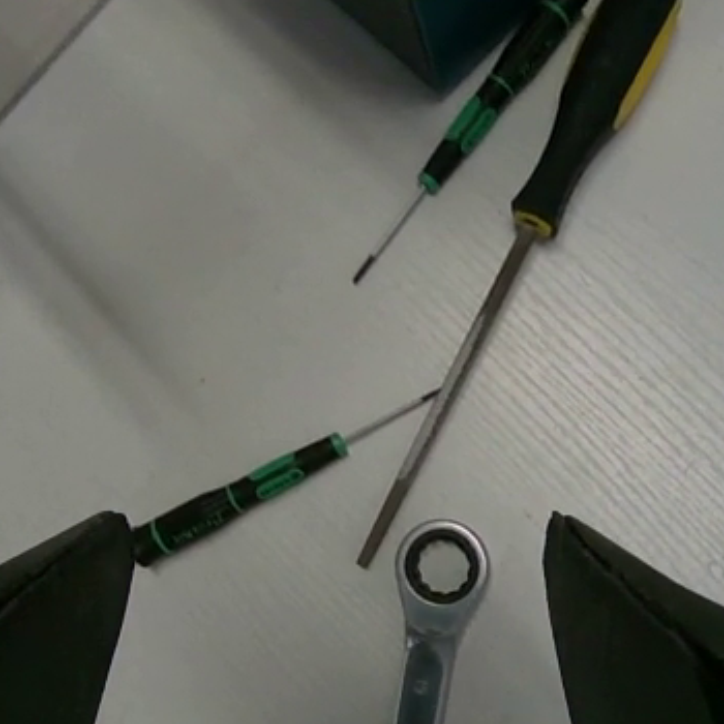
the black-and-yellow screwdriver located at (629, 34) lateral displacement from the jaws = right: 102 mm
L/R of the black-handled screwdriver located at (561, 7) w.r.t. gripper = right
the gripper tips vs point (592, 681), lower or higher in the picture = higher
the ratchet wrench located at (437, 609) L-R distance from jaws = right: 31 mm
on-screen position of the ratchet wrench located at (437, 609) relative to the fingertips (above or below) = below
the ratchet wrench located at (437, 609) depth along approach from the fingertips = 66 mm
